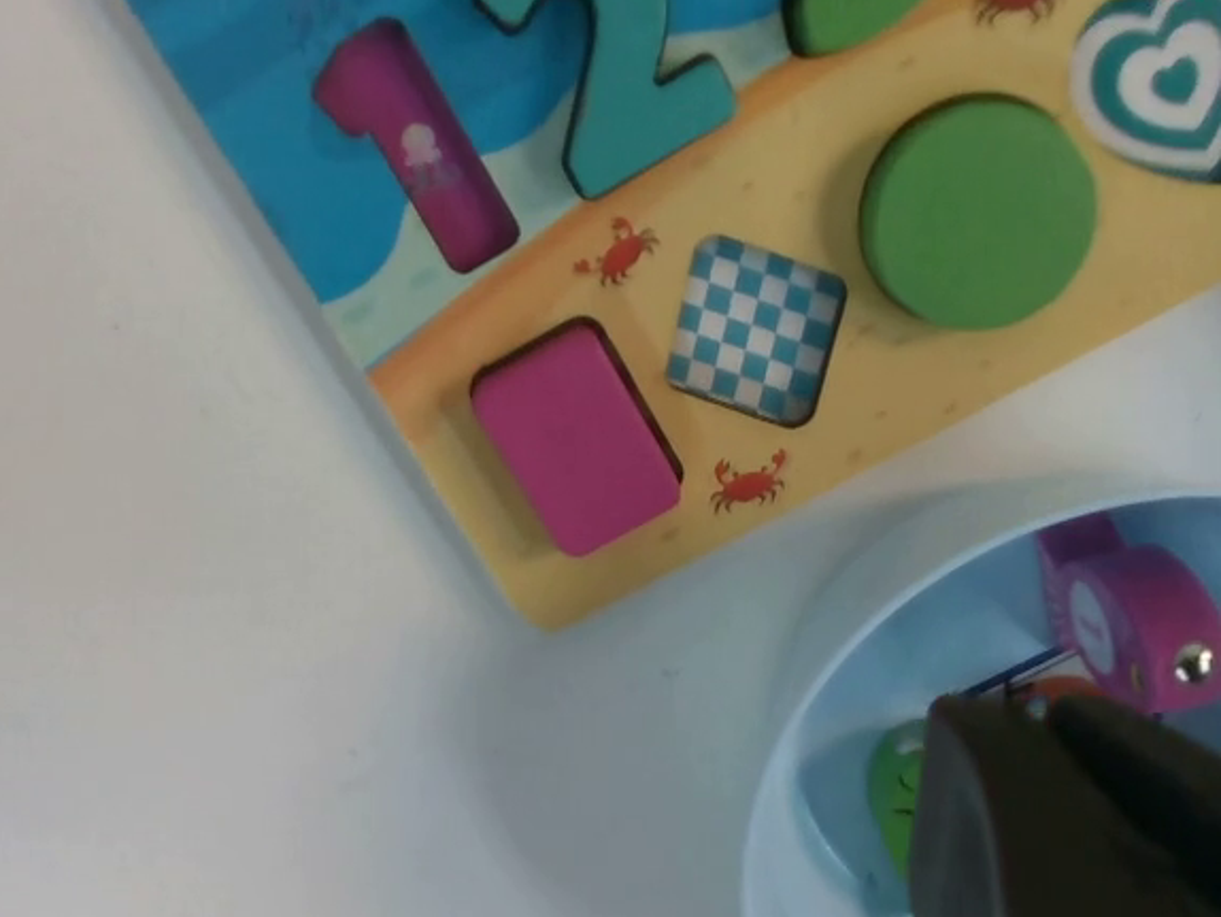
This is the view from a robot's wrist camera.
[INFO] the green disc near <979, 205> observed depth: 190mm
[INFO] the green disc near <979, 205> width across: 34mm
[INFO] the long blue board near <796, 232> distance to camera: 198mm
